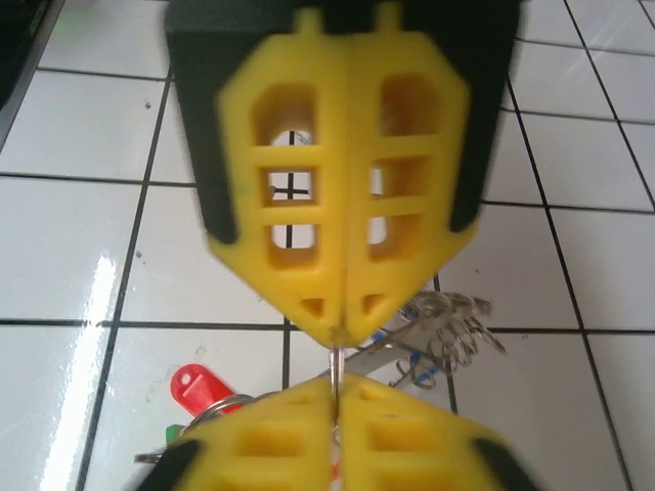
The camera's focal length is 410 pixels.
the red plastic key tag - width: 1 in
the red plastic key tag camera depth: 9 in
